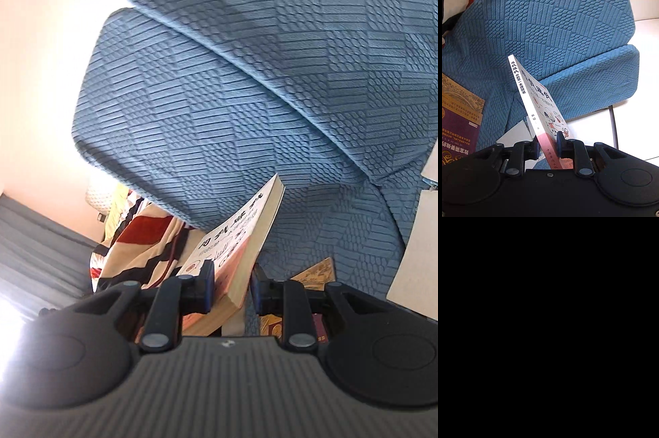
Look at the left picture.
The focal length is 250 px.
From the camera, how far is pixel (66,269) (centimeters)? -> around 265.0 centimeters
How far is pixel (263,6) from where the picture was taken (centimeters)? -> around 21.3 centimeters
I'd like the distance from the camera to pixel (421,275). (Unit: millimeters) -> around 227 millimeters
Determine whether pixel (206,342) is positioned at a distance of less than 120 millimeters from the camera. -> yes
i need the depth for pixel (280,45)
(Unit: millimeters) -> around 246 millimeters
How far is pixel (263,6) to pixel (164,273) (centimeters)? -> around 54.1 centimeters
